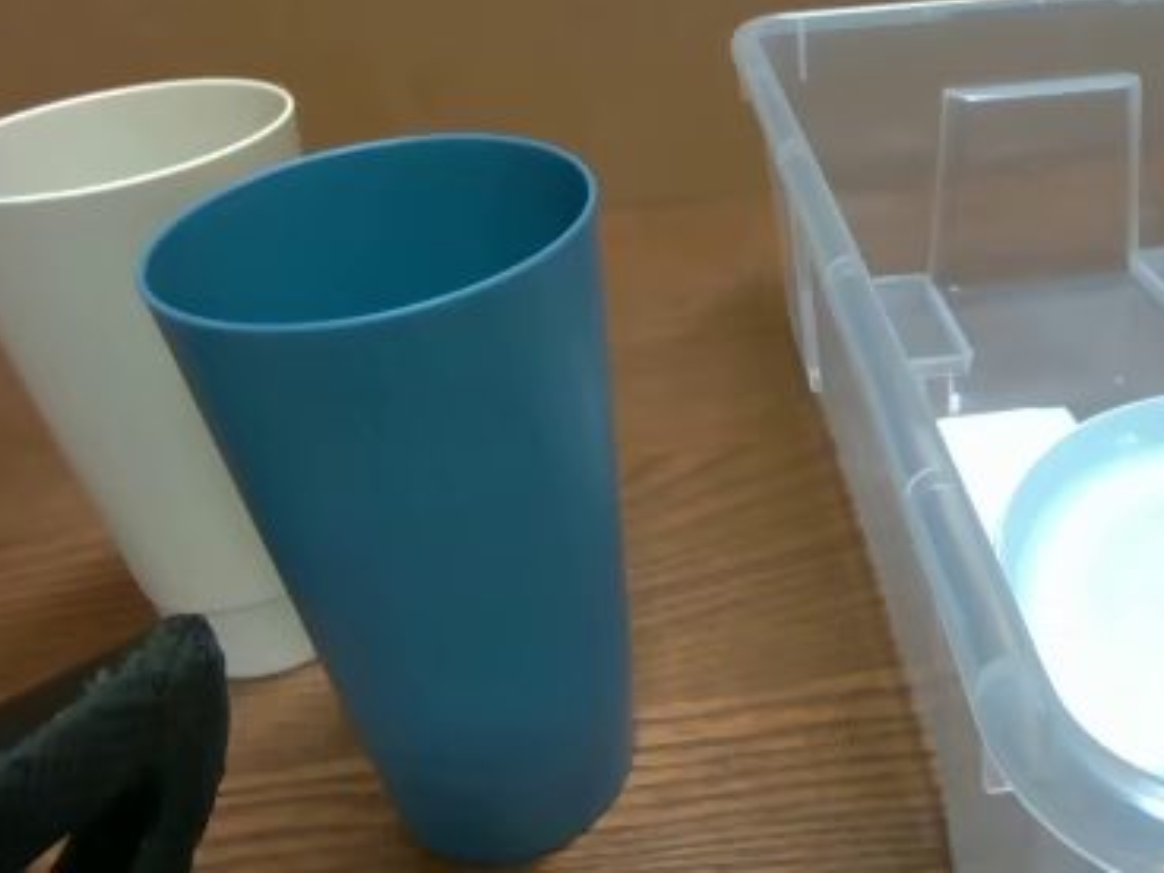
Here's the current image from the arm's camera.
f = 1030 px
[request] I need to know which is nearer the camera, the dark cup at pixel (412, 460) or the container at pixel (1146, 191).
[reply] The dark cup is closer to the camera.
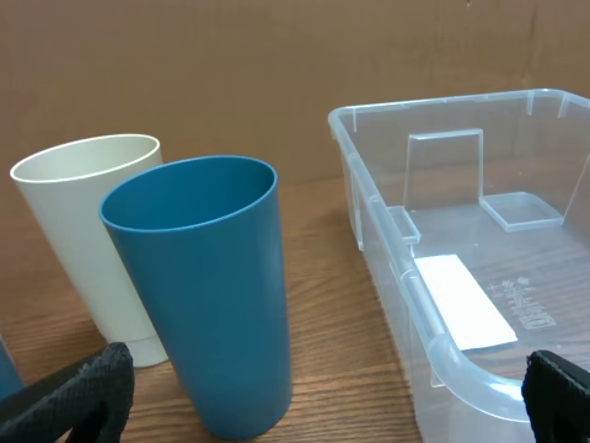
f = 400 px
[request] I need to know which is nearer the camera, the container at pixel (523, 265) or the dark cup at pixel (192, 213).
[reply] The dark cup is closer to the camera.
